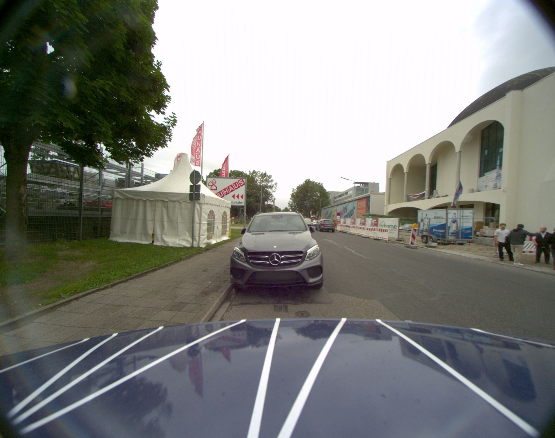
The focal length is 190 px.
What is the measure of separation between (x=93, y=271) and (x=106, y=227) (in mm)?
6525

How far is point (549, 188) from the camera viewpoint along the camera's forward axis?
40.5 ft

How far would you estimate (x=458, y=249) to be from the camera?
485 inches

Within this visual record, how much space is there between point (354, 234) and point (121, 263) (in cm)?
2100

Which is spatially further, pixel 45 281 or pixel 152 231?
pixel 152 231

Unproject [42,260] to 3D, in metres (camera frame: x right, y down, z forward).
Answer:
(-6.67, 1.11, 5.52)

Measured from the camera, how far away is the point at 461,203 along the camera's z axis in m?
20.6

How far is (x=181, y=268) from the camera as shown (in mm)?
5913

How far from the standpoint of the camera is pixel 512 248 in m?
8.32

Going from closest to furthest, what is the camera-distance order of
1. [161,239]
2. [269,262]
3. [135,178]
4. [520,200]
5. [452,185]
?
[269,262], [161,239], [135,178], [520,200], [452,185]

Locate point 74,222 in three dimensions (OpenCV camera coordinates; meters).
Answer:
(-8.78, 0.05, 8.39)

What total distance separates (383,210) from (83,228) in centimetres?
4107

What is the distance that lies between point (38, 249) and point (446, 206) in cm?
3192

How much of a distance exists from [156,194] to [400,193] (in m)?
34.7

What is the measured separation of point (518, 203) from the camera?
14.6 meters

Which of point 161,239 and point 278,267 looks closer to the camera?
point 278,267

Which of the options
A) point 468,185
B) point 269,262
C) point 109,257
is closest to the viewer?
point 269,262

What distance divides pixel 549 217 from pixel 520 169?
4.32m

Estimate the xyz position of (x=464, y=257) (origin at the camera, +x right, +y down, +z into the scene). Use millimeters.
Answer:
(9953, 1943, 10445)

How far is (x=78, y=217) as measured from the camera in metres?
8.12

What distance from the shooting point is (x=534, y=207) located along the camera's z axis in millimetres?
13674

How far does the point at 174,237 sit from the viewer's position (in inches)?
329

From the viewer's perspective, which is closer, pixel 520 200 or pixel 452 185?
pixel 520 200
